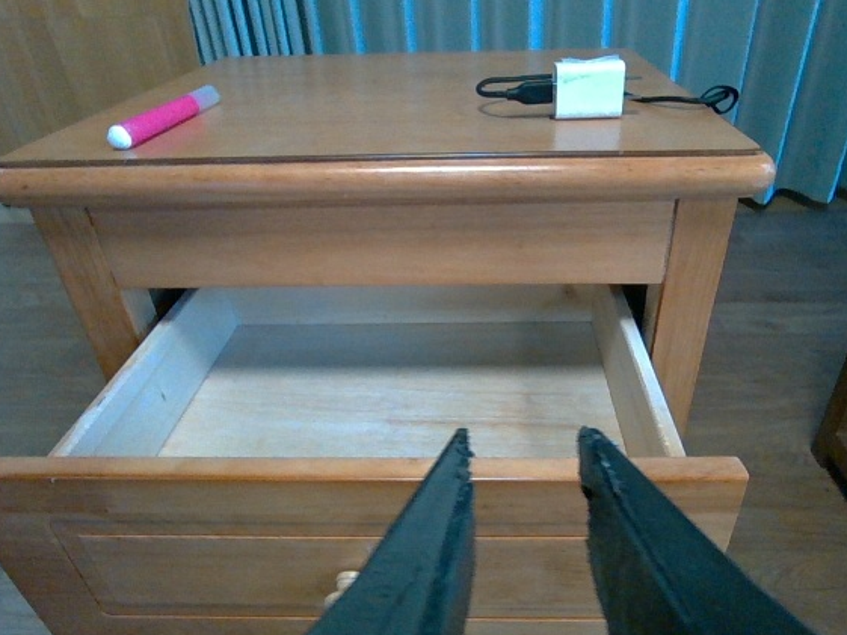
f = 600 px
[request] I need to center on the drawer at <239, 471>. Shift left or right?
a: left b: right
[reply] a
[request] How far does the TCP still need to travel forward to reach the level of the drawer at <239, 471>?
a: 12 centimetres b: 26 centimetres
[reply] a
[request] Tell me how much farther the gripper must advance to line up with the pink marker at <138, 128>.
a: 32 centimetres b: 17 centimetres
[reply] a
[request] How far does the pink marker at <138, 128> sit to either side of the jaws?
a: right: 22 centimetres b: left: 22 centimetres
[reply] b
